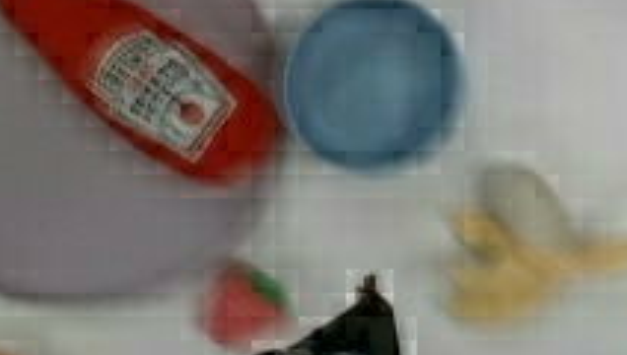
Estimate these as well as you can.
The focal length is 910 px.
**Does the photo show a red strawberry toy?**
yep

**Give a pixel on the small pale yellow-cream banana, and its distance along the optical axis in centimeters. Not visible? Then just say "n/a".**
(533, 249), 55.4cm

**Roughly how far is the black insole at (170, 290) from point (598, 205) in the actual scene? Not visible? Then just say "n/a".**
n/a

**Report the depth value at point (409, 69).**
The depth is 55.5cm.

**does the round blue bowl exceed 100cm in distance from the camera
Not visible? Then just say "n/a".**
nope

**Tell me how far into the scene point (385, 335) sits, measured from the camera.**
Close to 14.0cm.

